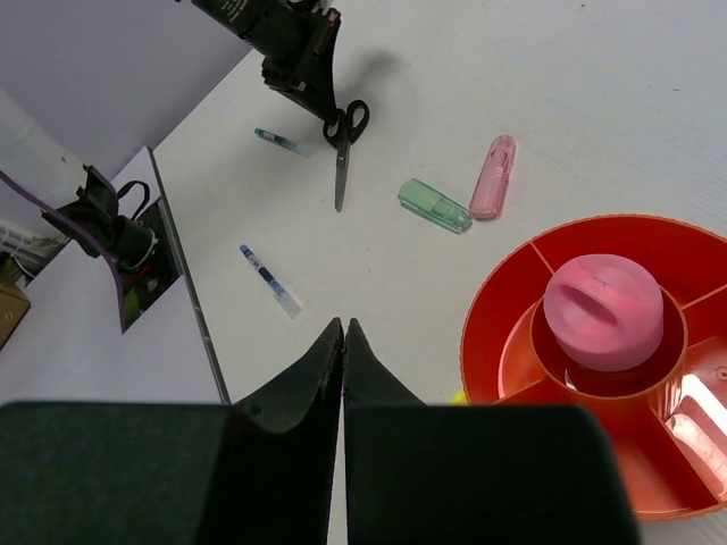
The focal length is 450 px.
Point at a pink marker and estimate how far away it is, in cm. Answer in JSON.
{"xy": [485, 204], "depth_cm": 38.6}
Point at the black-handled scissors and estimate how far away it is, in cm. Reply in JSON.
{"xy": [347, 133], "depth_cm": 53.9}
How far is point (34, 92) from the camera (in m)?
0.731
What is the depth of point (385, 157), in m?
0.494
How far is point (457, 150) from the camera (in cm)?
44.5
